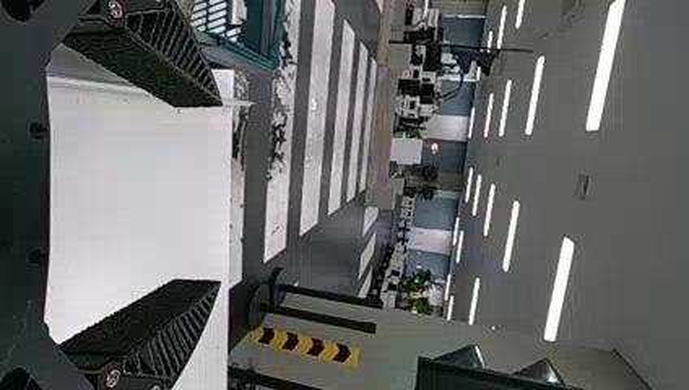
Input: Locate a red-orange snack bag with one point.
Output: The camera can't see the red-orange snack bag from here.
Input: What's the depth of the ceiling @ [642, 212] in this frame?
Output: 8.6 ft.
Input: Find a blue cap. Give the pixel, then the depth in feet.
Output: I can't find the blue cap in this picture.
